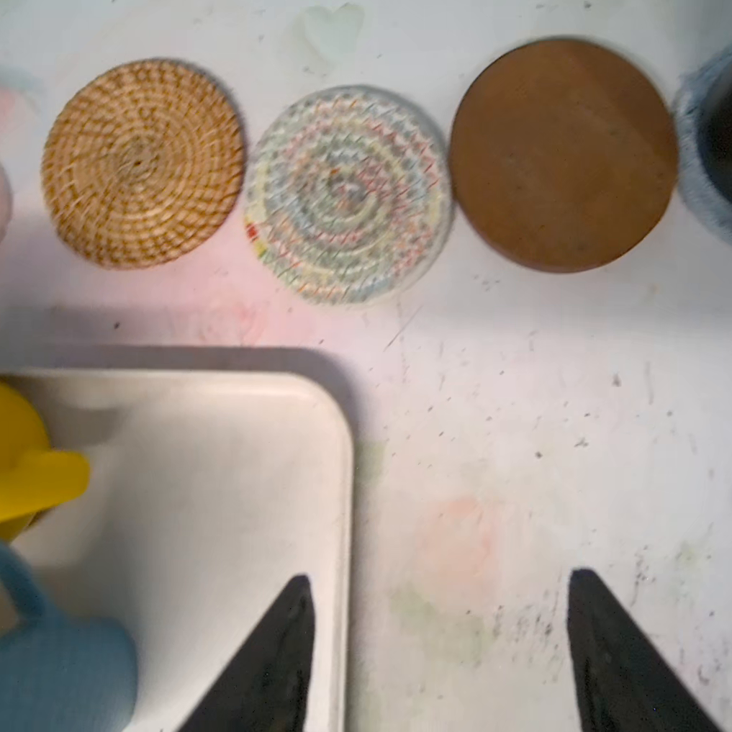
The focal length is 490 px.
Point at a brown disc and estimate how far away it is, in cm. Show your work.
Pixel: (565, 142)
Edge pixels: (481, 74), (644, 237)
Span in the image = √((644 - 481)² + (237 - 74)²) = 231 px
True span ≈ 11.2 cm
Depth = focal length · true span / span in the image = 490 · 11.2 / 231 = 23.8 cm
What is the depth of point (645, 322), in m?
0.237
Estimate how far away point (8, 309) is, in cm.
25.4
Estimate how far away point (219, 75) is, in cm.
26.7
